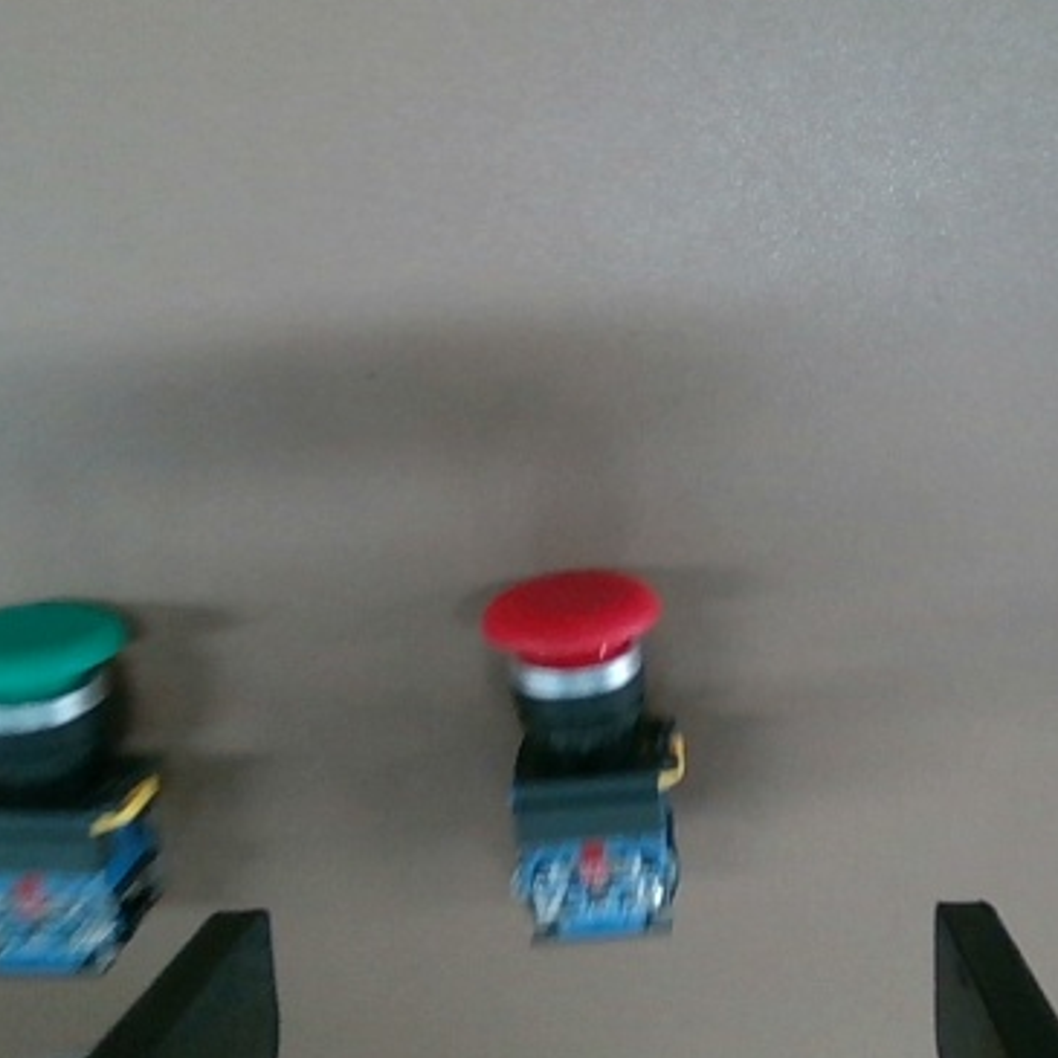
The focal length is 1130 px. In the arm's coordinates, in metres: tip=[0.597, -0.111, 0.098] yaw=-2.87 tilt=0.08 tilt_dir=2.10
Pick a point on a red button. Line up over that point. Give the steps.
Red button: pixel (581, 789)
Where the gripper would land: (618, 718)
Offset right in the image ≈ -0.009 m
Offset up in the image ≈ -0.016 m
Image right, in the arm's axes = (cos(yaw), sin(yaw)) = (cos(-2.87), sin(-2.87)) = (-0.963, -0.268)
Image up, in the arm's axes = (-sin(yaw), cos(yaw)) = (0.268, -0.963)
Move = offset right × image right + offset up × image up = -0.009 × (-0.963, -0.268) + (-0.016) × (0.268, -0.963) = (0.004, 0.018) m
Target = tip + move = (0.597, -0.111) + (0.004, 0.018) = (0.601, -0.093) m
Distance to move = √(0.004² + 0.018²) = 0.018 m
Lined up before moving (within 0.02 m)? 0.018 < 0.02, so yes
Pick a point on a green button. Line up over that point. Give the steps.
Green button: pixel (33, 789)
Where the gripper would land: (618, 718)
Offset right in the image ≈ -0.131 m
Offset up in the image ≈ -0.016 m
Image right, in the arm's axes = (cos(yaw), sin(yaw)) = (cos(-2.87), sin(-2.87)) = (-0.963, -0.268)
Image up, in the arm's axes = (-sin(yaw), cos(yaw)) = (0.268, -0.963)
Move = offset right × image right + offset up × image up = -0.131 × (-0.963, -0.268) + (-0.016) × (0.268, -0.963) = (0.122, 0.051) m
Target = tip + move = (0.597, -0.111) + (0.122, 0.051) = (0.719, -0.060) m
Distance to move = √(0.122² + 0.051²) = 0.132 m
Lined up before moving (within 0.02 m)? 0.132 ≥ 0.02, so no
